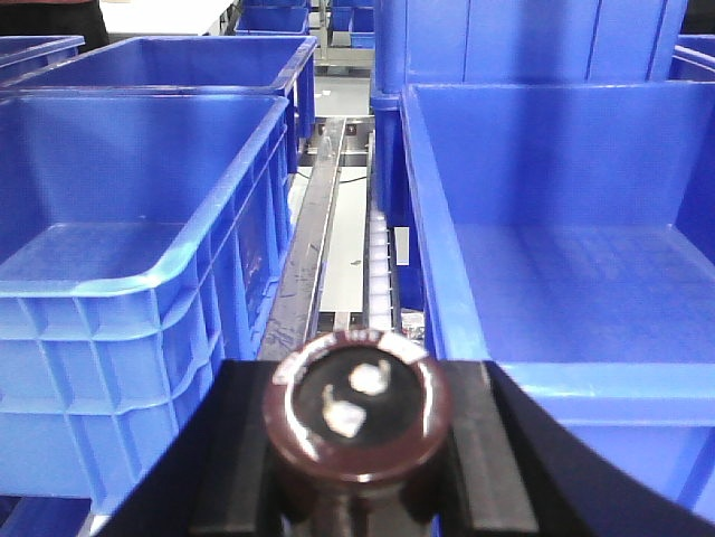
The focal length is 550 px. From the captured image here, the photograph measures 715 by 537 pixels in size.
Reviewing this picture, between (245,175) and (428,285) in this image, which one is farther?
(245,175)

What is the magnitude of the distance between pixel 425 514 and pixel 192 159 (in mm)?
614

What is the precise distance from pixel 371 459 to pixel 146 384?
0.24 m

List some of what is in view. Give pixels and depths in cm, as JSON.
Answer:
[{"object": "cylindrical capacitor", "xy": [359, 406], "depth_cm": 8.9}]

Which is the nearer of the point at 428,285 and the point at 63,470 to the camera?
the point at 428,285

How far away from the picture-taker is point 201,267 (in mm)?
318

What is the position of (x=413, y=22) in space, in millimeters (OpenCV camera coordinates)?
(60, -244, 607)

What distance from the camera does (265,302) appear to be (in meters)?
0.52

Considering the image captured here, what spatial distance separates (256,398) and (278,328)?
15.28 inches

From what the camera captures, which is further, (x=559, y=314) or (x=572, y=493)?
(x=559, y=314)

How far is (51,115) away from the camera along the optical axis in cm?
61.2

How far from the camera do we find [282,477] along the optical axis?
0.08 meters

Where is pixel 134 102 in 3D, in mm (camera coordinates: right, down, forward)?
(-239, -160, 612)

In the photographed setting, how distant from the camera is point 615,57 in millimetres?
613

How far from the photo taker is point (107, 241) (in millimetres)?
650

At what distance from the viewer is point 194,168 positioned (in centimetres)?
65.7

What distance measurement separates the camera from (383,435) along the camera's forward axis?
85 mm

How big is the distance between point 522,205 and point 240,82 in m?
0.57
